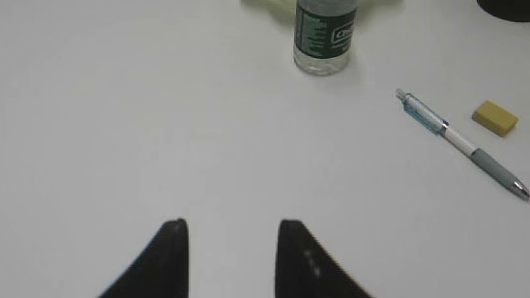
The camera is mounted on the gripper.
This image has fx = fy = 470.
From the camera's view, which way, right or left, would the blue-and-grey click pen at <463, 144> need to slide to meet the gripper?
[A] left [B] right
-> A
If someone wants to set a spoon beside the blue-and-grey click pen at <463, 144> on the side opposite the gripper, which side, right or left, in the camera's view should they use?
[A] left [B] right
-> B
